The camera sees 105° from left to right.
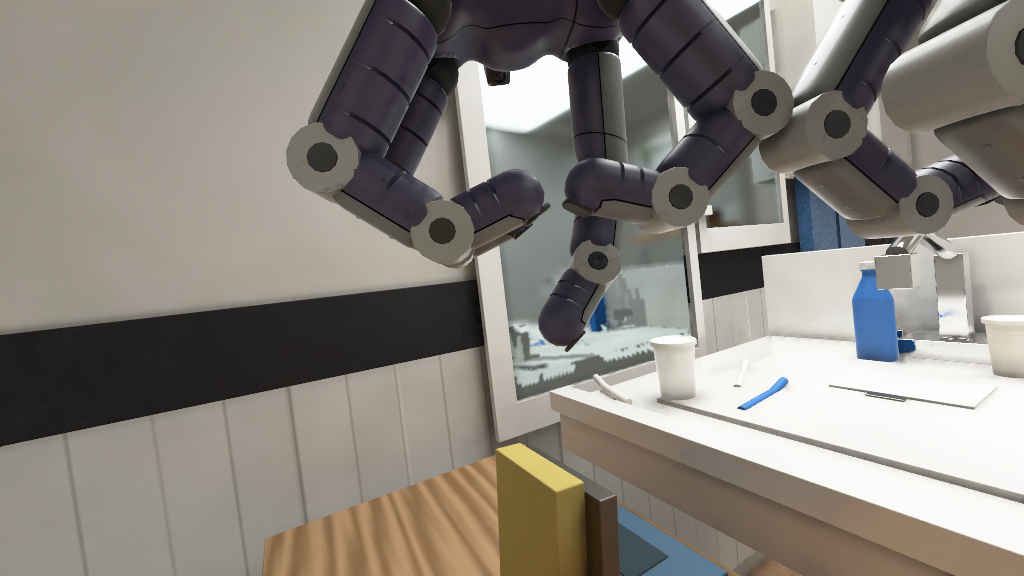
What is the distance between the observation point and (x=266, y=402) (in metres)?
0.738

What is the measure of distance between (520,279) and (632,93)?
26.64 inches

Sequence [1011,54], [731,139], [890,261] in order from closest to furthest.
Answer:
[1011,54]
[731,139]
[890,261]

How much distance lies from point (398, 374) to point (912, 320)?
1216 millimetres

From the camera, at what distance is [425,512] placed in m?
0.675

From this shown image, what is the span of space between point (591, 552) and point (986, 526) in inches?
12.83

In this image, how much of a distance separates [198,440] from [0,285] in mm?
354

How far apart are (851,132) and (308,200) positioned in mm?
833

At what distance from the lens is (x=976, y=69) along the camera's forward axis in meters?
0.109

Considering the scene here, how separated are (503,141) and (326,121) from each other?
2.793 ft

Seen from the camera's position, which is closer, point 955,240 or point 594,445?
point 594,445

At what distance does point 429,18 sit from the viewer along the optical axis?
0.545 ft

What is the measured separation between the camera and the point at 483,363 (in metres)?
0.957

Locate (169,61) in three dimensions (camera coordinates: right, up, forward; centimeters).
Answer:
(-59.0, 39.0, 68.9)

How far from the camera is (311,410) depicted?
77.4 centimetres

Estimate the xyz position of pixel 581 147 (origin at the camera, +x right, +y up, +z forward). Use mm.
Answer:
(40, 81, 232)

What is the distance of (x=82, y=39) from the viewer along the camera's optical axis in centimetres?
63.6

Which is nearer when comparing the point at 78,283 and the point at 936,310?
the point at 78,283

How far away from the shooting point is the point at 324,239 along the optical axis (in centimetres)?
80.1

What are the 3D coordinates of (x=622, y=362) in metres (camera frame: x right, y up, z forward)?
(0.312, -0.210, 1.128)

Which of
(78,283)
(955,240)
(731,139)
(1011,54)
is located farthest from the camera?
(955,240)

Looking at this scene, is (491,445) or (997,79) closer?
(997,79)

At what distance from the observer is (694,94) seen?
178 mm
